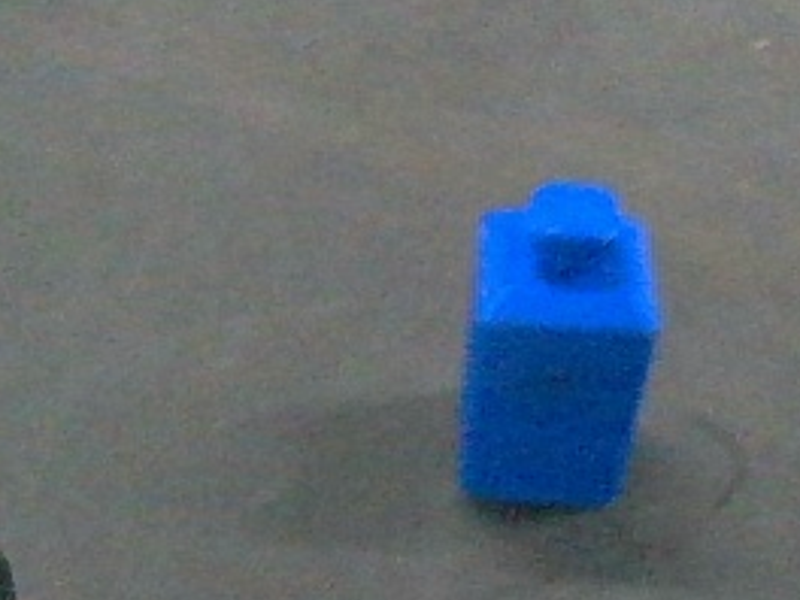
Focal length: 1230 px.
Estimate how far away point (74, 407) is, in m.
0.383
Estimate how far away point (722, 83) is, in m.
0.558
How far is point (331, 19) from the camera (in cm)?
58.3
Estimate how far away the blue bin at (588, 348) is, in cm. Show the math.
True size ~ 4.7 cm
Opposite edges: (471, 336), (652, 355)
Size in the image = sqrt((652 - 471)**2 + (355 - 336)**2) = 182 px
Depth = focal length * true size / size in the image = 1230 * 4.7 / 182 = 31.8 cm
